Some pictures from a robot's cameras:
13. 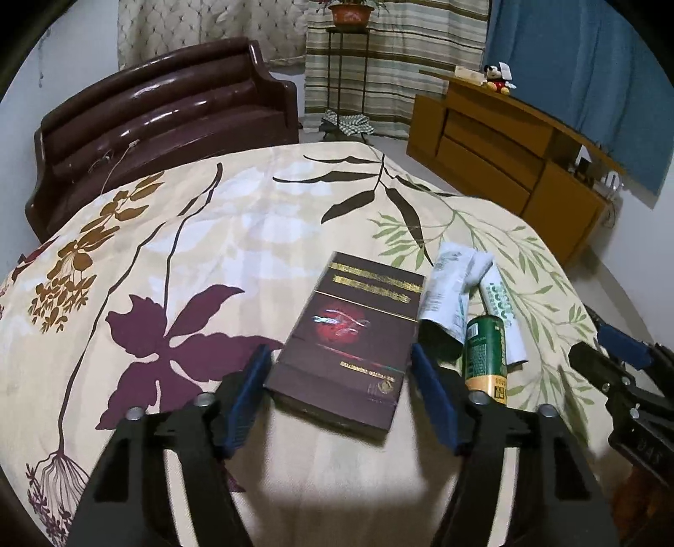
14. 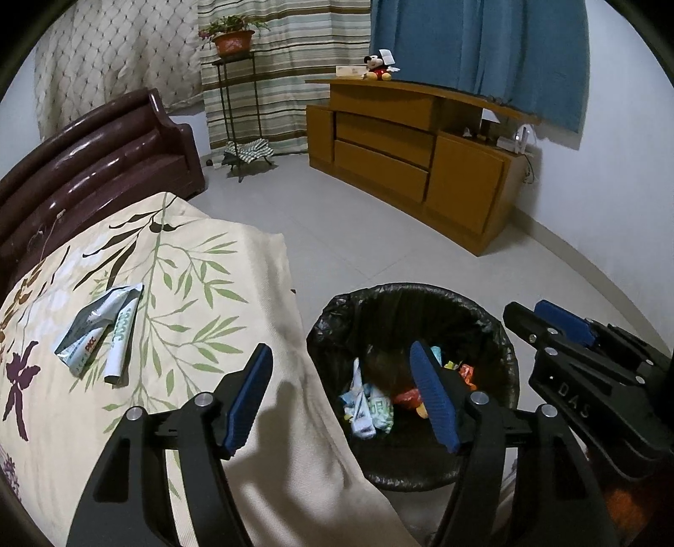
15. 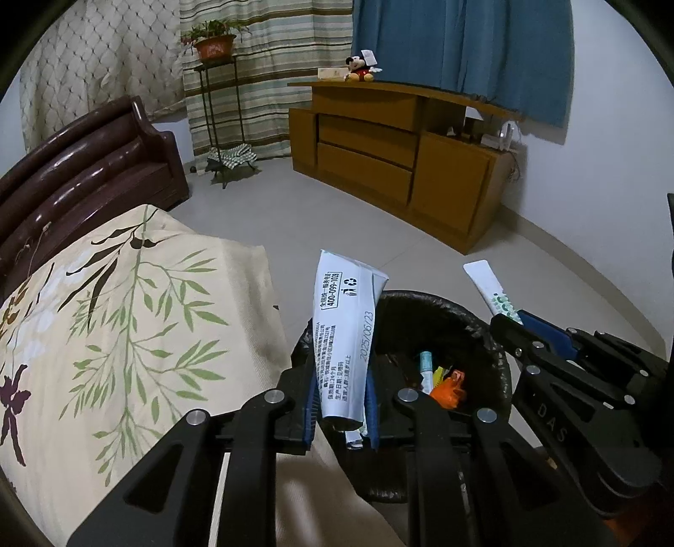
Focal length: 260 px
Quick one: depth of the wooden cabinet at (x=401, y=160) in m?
1.079 m
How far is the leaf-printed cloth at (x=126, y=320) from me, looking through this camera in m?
0.154 m
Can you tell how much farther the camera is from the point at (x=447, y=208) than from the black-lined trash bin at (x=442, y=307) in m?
0.739 m
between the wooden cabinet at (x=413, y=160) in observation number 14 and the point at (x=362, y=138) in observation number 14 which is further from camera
the point at (x=362, y=138) in observation number 14
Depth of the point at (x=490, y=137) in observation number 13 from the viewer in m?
1.016 m
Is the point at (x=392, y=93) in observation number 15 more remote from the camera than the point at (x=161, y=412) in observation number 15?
yes
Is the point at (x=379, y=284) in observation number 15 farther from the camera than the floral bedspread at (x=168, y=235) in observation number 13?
no
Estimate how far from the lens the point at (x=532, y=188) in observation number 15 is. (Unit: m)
1.090 m
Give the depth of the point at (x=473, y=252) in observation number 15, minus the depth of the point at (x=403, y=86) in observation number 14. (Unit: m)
0.303 m
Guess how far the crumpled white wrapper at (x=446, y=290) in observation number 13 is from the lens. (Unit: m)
0.125 m
